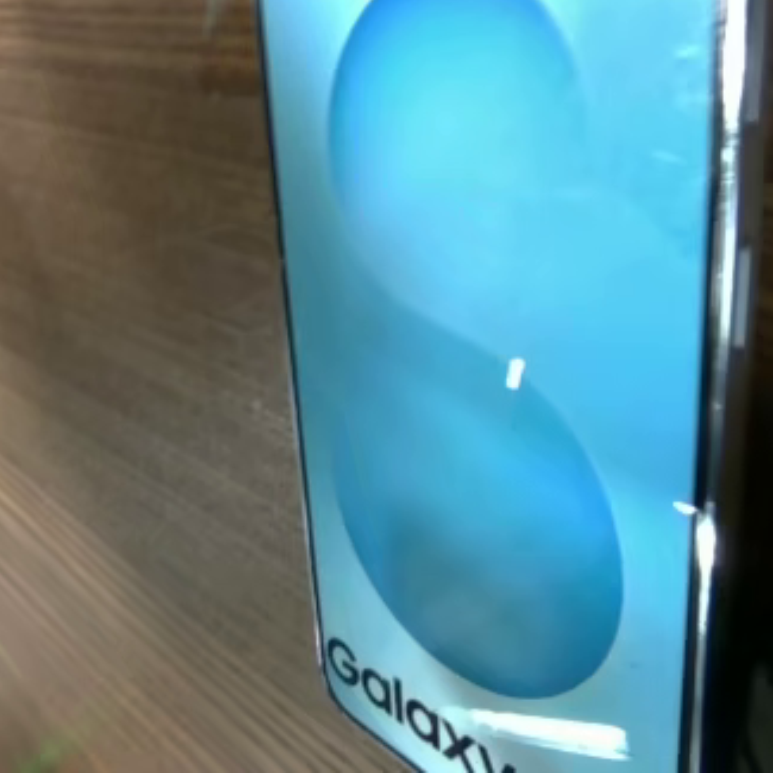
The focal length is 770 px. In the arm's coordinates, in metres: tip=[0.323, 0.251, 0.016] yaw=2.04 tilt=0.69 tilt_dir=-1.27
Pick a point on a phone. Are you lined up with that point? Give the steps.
Phone: pixel (517, 58)
Going straight down, the gripper lands at: (432, 550)
Offset right in the image: about 0.009 m
Offset up in the image: about 0.066 m
Image right, in the arm's axes = (cos(yaw), sin(yaw)) = (cos(2.04), sin(2.04)) = (-0.452, 0.892)
Image up, in the arm's axes = (-sin(yaw), cos(yaw)) = (-0.892, -0.452)
Move = offset right * image right + offset up * image up = 0.009 * (-0.452, 0.892) + 0.066 * (-0.892, -0.452) = (-0.063, -0.022) m
Target = tip + move = (0.323, 0.251) + (-0.063, -0.022) = (0.260, 0.229) m
Distance to move = sqrt((-0.063)^2 + (-0.022)^2) = 0.067 m
Lined up (within 0.02 m)? 0.067 >= 0.02, so no
